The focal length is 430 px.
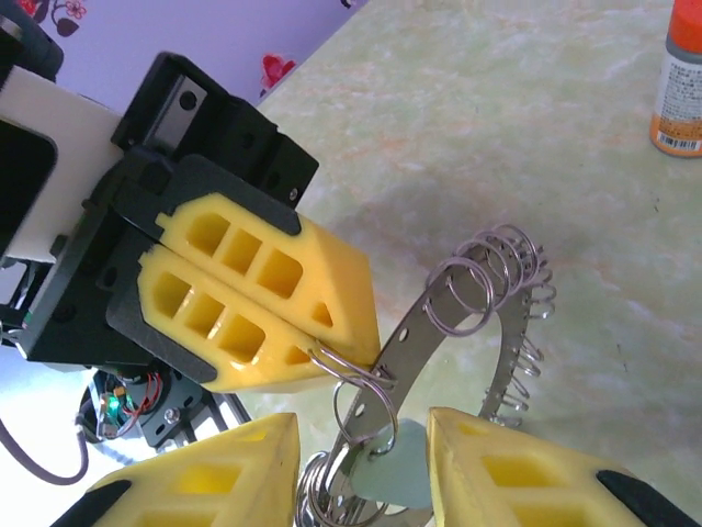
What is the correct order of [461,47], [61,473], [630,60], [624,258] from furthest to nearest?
[461,47] > [61,473] > [630,60] > [624,258]

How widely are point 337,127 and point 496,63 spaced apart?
0.616ft

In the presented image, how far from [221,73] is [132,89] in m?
0.131

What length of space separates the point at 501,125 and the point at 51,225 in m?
0.382

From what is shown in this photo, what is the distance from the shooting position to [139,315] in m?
0.114

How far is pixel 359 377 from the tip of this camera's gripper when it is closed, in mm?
15

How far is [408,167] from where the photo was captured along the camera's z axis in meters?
0.428

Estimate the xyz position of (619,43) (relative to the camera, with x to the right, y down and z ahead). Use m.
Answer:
(0.248, -0.206, 0.395)

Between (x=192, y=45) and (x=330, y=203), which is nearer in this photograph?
(x=330, y=203)

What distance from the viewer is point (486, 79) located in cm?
44.4

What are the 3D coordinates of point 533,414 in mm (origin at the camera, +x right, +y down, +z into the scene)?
(116, 97, 273)

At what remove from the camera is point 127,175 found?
12.0 cm

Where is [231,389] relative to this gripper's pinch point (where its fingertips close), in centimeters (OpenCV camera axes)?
(-3.3, -0.5, 1.5)

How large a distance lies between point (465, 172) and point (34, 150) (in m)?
0.345

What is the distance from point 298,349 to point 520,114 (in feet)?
1.241

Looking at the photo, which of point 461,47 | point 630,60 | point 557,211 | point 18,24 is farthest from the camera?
point 461,47

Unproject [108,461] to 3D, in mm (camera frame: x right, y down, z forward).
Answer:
(-234, 187, 402)

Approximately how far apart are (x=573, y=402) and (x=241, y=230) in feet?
0.817

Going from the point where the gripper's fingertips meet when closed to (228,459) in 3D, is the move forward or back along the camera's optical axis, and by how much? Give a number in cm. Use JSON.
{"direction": "back", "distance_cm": 2.2}

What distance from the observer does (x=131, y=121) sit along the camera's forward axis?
0.127 metres

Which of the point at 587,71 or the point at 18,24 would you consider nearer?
the point at 18,24

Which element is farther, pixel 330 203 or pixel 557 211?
pixel 330 203

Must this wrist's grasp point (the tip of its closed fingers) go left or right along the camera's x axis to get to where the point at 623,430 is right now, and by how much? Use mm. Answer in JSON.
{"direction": "right", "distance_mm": 157}

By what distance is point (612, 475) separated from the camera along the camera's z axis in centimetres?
6.2

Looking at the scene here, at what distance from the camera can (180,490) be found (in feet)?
0.223

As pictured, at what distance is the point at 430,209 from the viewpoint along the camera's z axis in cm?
39.1

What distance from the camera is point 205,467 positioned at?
0.071m
